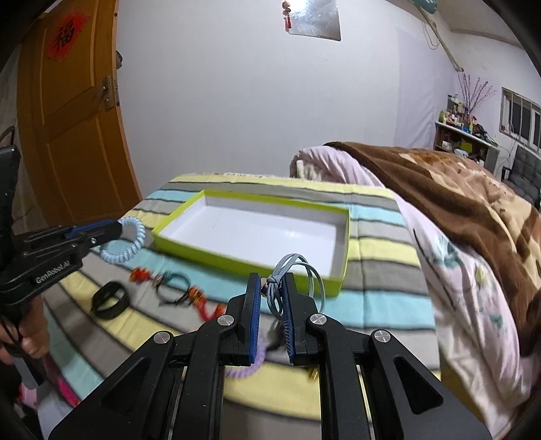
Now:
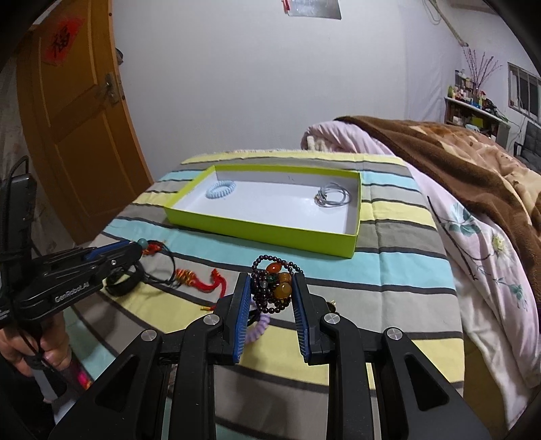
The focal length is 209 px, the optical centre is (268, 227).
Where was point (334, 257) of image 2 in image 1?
[320, 296]
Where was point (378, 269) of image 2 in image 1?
[362, 308]
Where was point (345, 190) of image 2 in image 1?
[333, 226]
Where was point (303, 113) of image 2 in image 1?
[294, 134]
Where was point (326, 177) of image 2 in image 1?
[315, 212]
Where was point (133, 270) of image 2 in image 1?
[119, 295]
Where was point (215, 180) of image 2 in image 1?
[203, 206]
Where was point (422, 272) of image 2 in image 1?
[403, 312]
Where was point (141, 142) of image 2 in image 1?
[131, 151]
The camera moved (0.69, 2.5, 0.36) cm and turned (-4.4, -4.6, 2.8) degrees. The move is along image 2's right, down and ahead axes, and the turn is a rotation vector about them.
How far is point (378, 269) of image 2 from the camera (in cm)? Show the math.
In image 1: (362, 308)
Lens distortion: too large to triangulate
Depth by eye ≈ 19.6 cm
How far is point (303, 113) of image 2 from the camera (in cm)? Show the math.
In image 1: (294, 134)
Lens distortion: too large to triangulate
Depth by eye ≈ 124.7 cm
